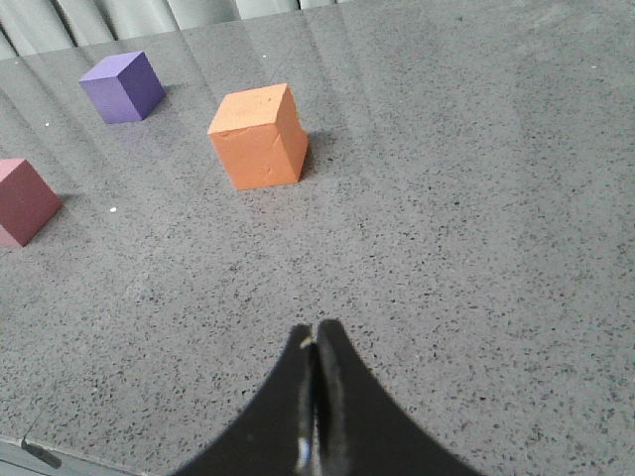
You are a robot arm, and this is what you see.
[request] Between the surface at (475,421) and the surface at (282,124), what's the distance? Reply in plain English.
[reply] The distance of the surface at (475,421) from the surface at (282,124) is about 25.8 cm.
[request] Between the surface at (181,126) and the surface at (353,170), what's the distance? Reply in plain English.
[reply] The distance of the surface at (181,126) from the surface at (353,170) is about 24.4 cm.
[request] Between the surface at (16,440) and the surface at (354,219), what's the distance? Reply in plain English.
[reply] The distance of the surface at (16,440) from the surface at (354,219) is about 26.3 cm.
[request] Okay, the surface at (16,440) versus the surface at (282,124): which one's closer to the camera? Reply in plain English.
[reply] Comparing the surface at (16,440) and the surface at (282,124), the smaller distance from the camera belongs to the surface at (16,440).
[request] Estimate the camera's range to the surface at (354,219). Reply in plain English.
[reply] As far as I can tell, the surface at (354,219) is 36.5 cm from the camera.
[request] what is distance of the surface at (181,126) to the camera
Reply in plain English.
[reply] Looking through the camera, the surface at (181,126) is about 55.5 cm away.
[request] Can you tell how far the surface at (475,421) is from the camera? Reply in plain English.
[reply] From where the picture was taken, the surface at (475,421) is about 23.8 cm away.
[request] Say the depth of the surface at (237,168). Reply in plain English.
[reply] The distance from the camera to the surface at (237,168) is 41.6 cm.
